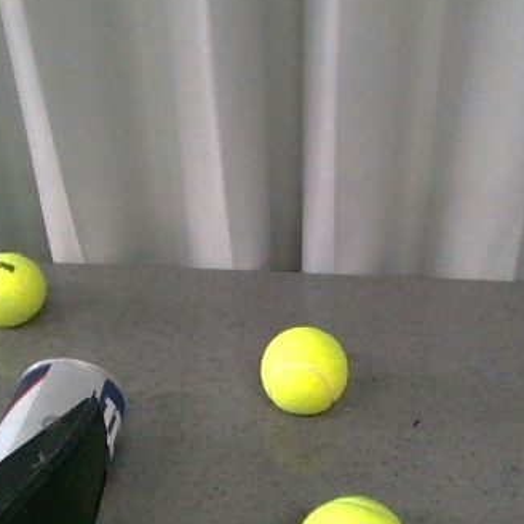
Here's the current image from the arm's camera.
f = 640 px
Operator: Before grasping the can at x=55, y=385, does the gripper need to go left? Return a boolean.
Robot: True
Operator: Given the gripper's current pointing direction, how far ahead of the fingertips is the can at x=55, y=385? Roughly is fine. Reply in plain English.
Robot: Looking down the gripper's axis, the fingertips are behind the can at x=55, y=385 by 25 cm.
